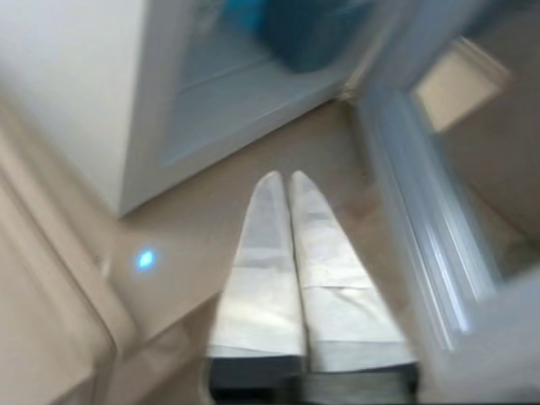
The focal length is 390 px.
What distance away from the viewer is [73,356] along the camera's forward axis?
23.3 cm

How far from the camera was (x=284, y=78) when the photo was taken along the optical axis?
41.7 cm

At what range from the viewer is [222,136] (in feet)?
1.094

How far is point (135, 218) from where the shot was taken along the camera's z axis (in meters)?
0.310

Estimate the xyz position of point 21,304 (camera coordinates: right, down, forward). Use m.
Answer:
(-0.161, 0.066, 0.242)

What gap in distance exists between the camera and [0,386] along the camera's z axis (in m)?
0.213

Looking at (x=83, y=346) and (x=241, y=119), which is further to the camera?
(x=241, y=119)

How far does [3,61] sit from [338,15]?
0.292 metres

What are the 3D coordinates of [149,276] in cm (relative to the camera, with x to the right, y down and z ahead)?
(-9.1, 5.6, 28.7)

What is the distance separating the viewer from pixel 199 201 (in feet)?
1.125

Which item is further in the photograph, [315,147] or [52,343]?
[315,147]

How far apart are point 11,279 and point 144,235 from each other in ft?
0.309

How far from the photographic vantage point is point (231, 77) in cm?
38.5

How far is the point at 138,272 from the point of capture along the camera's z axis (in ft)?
0.937

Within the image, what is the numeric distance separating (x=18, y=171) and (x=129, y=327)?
0.466 feet

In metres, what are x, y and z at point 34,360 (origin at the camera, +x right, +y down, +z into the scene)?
(-0.143, 0.096, 0.226)

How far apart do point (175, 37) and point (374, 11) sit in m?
0.319

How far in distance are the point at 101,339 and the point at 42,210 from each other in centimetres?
10.1

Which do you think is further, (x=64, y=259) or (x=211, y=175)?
(x=211, y=175)

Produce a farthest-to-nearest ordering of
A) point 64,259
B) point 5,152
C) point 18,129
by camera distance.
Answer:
point 18,129, point 5,152, point 64,259

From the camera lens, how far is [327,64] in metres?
0.451

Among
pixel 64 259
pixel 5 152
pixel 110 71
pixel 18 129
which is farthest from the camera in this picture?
pixel 18 129

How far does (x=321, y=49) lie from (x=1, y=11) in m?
0.285
